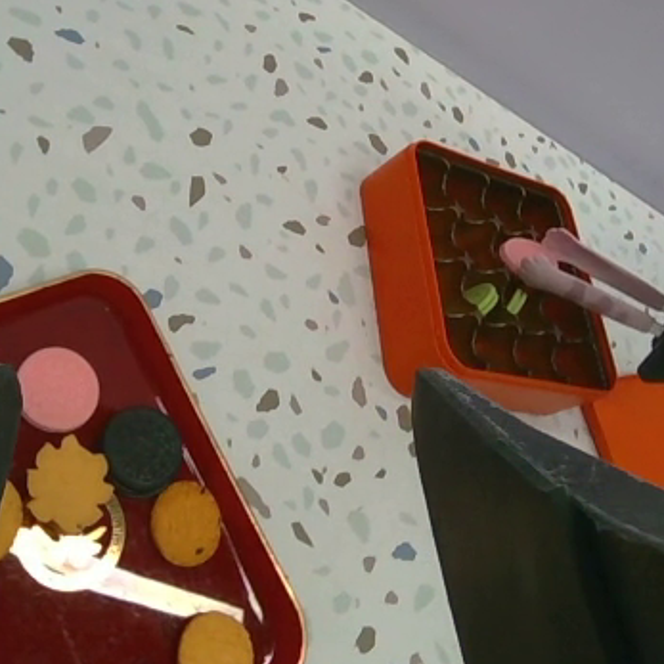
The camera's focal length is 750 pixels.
Which of the yellow flower-shaped cookie at pixel <71, 490> or the lid at pixel <653, 429> could the wrist camera touch with a shorter straight move?
A. the yellow flower-shaped cookie
B. the lid
-> A.
Suppose the planner flips the frame vertically. Which side, left or right, holds the red tray at pixel <44, 649>?
A. right
B. left
-> B.
If the camera were pointing due south, would the yellow flower-shaped cookie at pixel <71, 490> be west or east of the lid at pixel <653, 429>?
A. east
B. west
-> A.
After rotating the image 360 degrees, is the yellow flower-shaped cookie at pixel <71, 490> on the left or right of the lid at pixel <653, 429>?
A. right
B. left
-> B.
If the camera may only move in a straight line, which of the yellow flower-shaped cookie at pixel <71, 490> or the lid at pixel <653, 429> is the longer trip to bump?
A. the lid
B. the yellow flower-shaped cookie
-> A.
